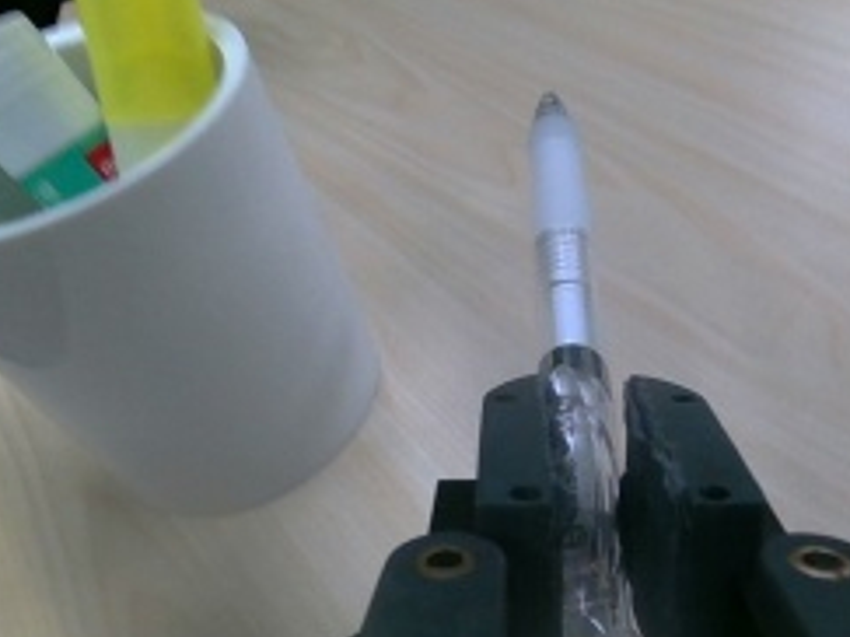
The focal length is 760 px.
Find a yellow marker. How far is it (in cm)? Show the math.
Pixel: (152, 61)
Endpoints: (96, 74), (208, 45)
Apparent span = sqrt((208 - 96)**2 + (74 - 45)**2) = 116 px
Physical span ~ 2.4 cm
Depth = focal length * physical span / apparent span = 760 * 2.4 / 116 = 15.7 cm
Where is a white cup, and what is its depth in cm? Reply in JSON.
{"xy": [152, 299], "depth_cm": 14.8}
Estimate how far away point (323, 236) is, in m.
0.190
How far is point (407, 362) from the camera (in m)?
0.225
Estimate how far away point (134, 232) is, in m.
0.138
